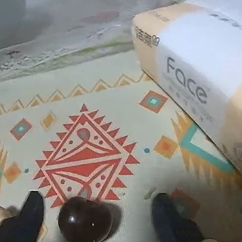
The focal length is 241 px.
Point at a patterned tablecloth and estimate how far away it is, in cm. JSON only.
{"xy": [85, 154], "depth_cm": 16.8}
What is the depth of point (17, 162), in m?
0.180
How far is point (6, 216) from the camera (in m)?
0.134
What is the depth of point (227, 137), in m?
0.117
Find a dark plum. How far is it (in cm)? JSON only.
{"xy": [85, 220], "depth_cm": 11.4}
